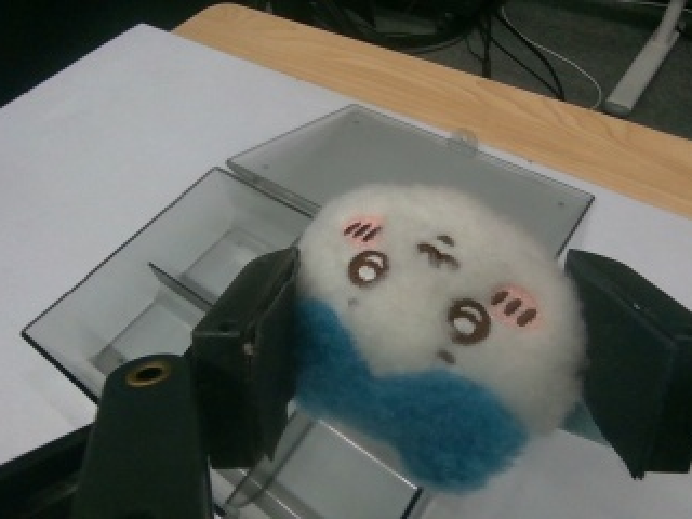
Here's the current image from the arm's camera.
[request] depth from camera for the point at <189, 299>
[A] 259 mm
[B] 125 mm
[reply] [A] 259 mm
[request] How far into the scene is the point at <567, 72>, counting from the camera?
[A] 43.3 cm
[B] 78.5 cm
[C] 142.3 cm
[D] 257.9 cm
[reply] [C] 142.3 cm
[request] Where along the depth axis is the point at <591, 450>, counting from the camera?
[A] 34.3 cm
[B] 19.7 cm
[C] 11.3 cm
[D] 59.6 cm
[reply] [B] 19.7 cm
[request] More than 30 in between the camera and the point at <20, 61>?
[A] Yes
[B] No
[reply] [B] No
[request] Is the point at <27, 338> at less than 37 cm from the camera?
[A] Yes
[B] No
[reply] [A] Yes
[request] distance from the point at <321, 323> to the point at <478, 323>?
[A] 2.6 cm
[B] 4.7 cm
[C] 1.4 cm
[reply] [A] 2.6 cm
